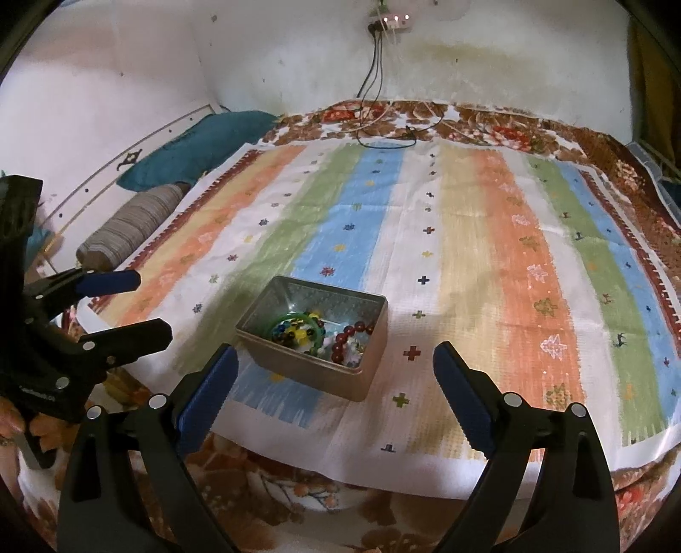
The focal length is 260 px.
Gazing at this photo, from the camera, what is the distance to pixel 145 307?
1.291 feet

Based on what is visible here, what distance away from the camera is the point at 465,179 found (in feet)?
1.757

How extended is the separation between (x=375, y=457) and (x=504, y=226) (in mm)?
427

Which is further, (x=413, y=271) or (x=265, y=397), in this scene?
(x=413, y=271)

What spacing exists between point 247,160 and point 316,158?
30.5 cm

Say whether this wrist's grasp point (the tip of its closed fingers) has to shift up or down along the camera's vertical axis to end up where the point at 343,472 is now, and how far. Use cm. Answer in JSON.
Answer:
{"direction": "down", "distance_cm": 13.4}

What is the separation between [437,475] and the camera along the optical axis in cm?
17.0

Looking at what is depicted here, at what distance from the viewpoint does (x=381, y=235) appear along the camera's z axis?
439mm

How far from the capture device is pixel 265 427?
0.229 meters

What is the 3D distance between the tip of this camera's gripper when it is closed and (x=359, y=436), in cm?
14.3

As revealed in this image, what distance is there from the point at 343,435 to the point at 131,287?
23.4 cm

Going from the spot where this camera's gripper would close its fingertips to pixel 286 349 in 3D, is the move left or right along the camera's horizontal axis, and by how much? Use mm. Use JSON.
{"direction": "left", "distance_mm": 51}

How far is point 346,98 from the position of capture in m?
0.955

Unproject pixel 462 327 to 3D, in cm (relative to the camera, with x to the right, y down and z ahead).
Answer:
(14.9, 6.0, 29.1)

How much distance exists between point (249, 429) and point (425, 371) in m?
0.197

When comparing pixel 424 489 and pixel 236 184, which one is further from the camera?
pixel 236 184

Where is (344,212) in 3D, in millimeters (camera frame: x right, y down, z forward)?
(9, -128, 504)

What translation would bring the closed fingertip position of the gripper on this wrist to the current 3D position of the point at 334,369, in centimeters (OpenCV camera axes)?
(-0.6, 4.2, 8.8)

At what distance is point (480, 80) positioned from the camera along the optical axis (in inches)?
27.44

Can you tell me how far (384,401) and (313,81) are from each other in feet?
4.044

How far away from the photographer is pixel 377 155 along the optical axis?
684mm

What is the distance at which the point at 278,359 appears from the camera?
10.02 inches

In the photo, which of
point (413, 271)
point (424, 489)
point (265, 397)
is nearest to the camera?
point (424, 489)

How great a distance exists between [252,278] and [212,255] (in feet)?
0.460

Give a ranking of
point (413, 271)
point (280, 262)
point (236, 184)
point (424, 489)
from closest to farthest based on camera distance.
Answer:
1. point (424, 489)
2. point (413, 271)
3. point (280, 262)
4. point (236, 184)

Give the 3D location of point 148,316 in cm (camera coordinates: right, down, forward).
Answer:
(-34.1, 6.9, 37.4)

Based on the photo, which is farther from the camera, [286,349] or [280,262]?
[280,262]
